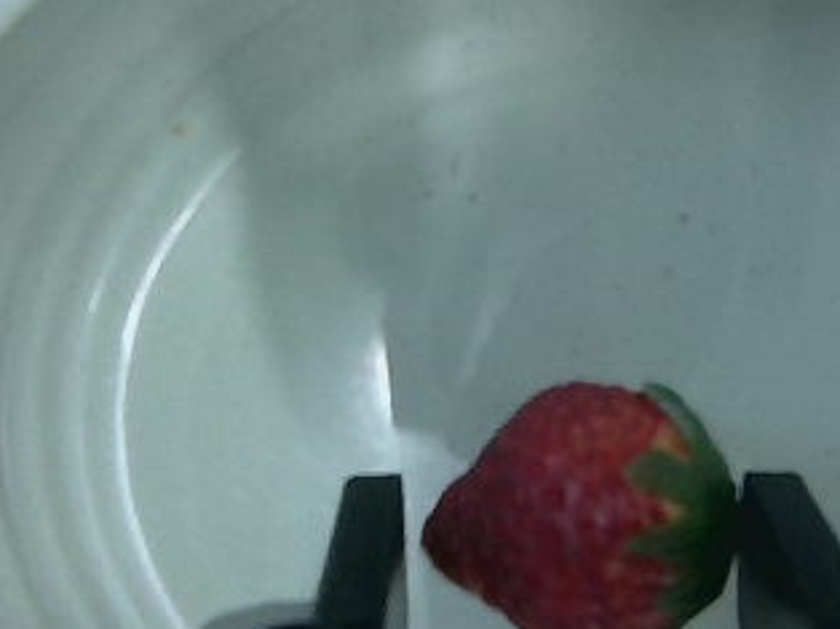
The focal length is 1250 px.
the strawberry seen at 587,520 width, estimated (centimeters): 3.0
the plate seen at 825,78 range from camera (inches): 5.5
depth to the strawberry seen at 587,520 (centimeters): 13.8
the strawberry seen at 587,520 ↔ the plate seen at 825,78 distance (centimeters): 5.6
